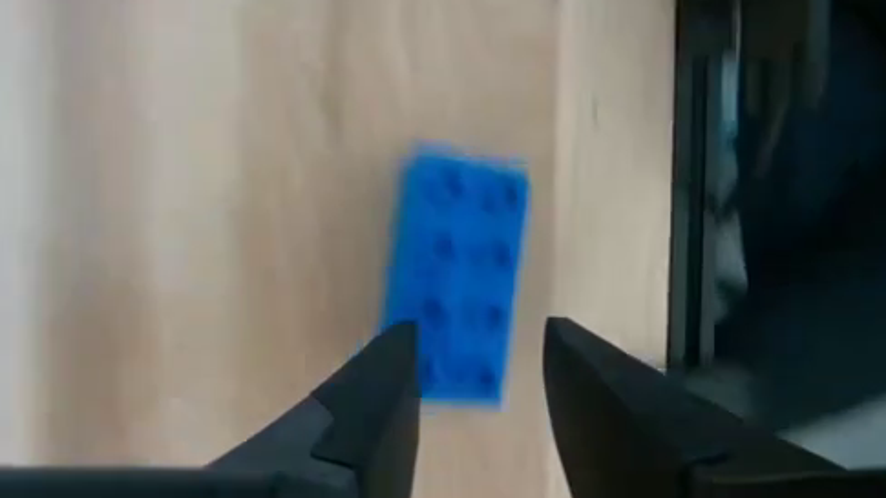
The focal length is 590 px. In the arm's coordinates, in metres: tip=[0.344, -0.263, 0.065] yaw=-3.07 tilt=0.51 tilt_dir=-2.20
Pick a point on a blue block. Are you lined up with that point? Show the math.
Blue block: at (459, 274)
Where the gripper would land: (381, 322)
Error right in the picture ~ 0.012 m
Error up in the picture ~ 0.014 m
Picture right, in the arm's axes = (cos(yaw), sin(yaw)) = (cos(-3.07), sin(-3.07)) = (-0.997, -0.072)
Picture up, in the arm's axes = (-sin(yaw), cos(yaw)) = (0.072, -0.997)
Move = error right * picture right + error up * picture up = 0.012 * (-0.997, -0.072) + 0.014 * (0.072, -0.997) = (-0.011, -0.015) m
New position = tip + move = (0.344, -0.263) + (-0.011, -0.015) = (0.333, -0.278) m
Distance to move = sqrt((-0.011)**2 + (-0.015)**2) = 0.019 m
Lined up (within 0.02 m)? 0.019 < 0.02, so yes
